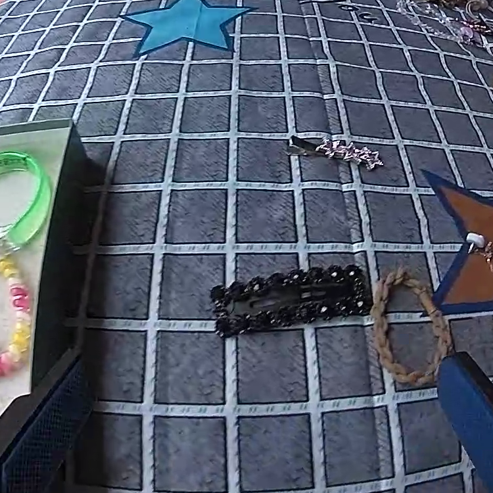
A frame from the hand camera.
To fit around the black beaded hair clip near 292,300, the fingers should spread twenty-seven millimetres.
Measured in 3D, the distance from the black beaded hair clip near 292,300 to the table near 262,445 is seventy-five millimetres.
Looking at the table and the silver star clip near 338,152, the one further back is the silver star clip.
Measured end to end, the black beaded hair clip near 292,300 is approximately eighty-three millimetres.
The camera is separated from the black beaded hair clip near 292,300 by two hundred seven millimetres.
